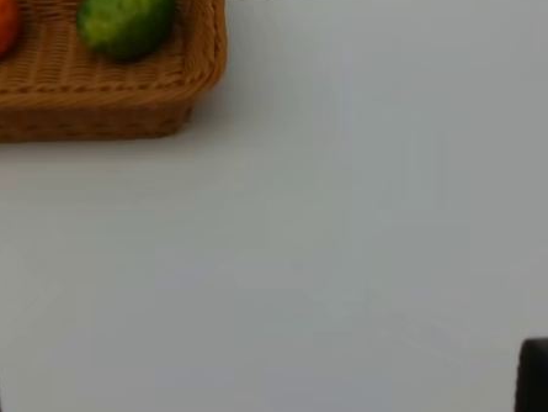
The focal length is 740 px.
So how far away from us is the spot at (421,328) in this picture?
Depth: 0.434 metres.

Which of the two, the spot at (207,396) or the spot at (251,175), is further from the camera?
The spot at (251,175) is deeper.

What distance separates the spot at (121,120) from the camera?
That's 0.508 metres.

Is the camera more than 0.9 metres away from the spot at (452,163)?
Nope

